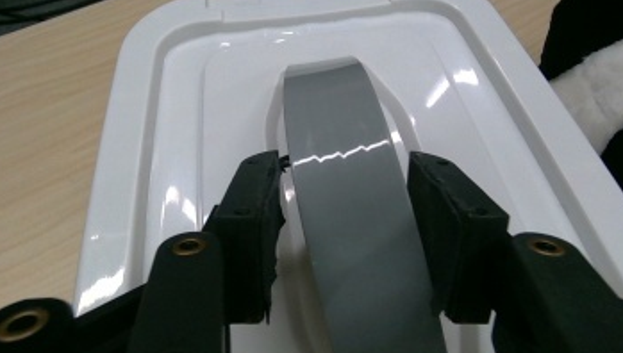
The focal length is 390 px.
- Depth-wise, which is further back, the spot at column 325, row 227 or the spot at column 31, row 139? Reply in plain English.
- Between the spot at column 31, row 139 and the spot at column 325, row 227, the one that lies farther from the camera is the spot at column 31, row 139.
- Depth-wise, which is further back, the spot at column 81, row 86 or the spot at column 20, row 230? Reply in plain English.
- Between the spot at column 20, row 230 and the spot at column 81, row 86, the one that lies farther from the camera is the spot at column 81, row 86.
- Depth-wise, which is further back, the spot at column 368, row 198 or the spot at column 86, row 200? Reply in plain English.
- Between the spot at column 86, row 200 and the spot at column 368, row 198, the one that lies farther from the camera is the spot at column 86, row 200.
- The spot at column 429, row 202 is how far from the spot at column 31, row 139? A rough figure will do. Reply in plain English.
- The direct distance between the spot at column 31, row 139 and the spot at column 429, row 202 works out to 33 centimetres.
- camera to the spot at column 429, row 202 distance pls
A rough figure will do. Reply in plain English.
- The camera is separated from the spot at column 429, row 202 by 9 centimetres.
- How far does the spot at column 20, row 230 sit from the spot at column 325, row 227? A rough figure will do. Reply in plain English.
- The segment joining the spot at column 325, row 227 and the spot at column 20, row 230 has a length of 27 centimetres.
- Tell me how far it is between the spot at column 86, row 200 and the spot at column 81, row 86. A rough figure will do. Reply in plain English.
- In the real scene, the spot at column 86, row 200 and the spot at column 81, row 86 are separated by 12 centimetres, point to point.
